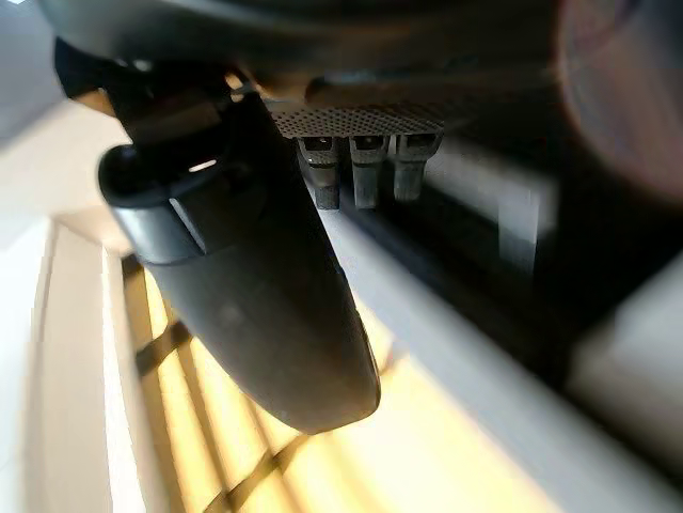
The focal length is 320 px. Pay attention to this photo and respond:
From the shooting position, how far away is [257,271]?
0.061 m

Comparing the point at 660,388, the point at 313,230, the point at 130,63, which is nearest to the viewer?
the point at 130,63

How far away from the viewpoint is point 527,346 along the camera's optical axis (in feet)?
0.677

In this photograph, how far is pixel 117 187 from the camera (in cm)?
5.1

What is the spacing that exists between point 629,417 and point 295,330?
0.197 meters

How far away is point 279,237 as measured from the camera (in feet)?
0.197

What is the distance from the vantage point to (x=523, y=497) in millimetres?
185

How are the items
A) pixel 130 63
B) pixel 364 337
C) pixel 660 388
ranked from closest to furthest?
pixel 130 63 < pixel 364 337 < pixel 660 388

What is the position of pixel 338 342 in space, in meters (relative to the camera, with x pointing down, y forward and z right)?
(0.019, 0.081, 0.000)

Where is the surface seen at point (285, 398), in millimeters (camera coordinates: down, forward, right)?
(34, 83, -14)

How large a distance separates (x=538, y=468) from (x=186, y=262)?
22.0 centimetres

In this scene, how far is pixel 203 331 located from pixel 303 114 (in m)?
0.055

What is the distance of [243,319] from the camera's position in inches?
2.62

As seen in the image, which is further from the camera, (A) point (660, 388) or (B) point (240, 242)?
(A) point (660, 388)

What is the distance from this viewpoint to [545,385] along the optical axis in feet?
0.625

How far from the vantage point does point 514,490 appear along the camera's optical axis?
189mm

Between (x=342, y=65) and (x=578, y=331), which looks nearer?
(x=342, y=65)

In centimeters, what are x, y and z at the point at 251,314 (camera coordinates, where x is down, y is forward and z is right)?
(1.0, 6.6, -1.8)

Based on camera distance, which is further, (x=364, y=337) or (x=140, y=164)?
(x=364, y=337)

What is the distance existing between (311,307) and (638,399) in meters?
0.200

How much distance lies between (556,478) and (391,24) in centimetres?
22.7

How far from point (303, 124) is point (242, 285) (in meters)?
0.046

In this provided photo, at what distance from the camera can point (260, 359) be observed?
7.3 cm
